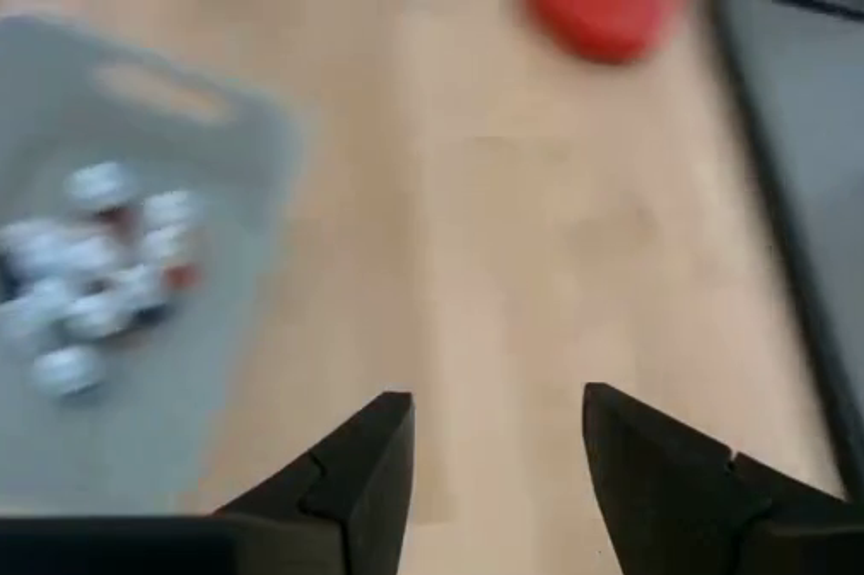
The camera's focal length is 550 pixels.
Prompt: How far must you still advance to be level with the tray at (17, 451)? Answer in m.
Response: 0.110 m

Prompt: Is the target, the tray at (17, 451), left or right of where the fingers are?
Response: left

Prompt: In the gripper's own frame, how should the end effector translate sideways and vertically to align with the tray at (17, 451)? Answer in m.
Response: left 0.203 m and down 0.088 m

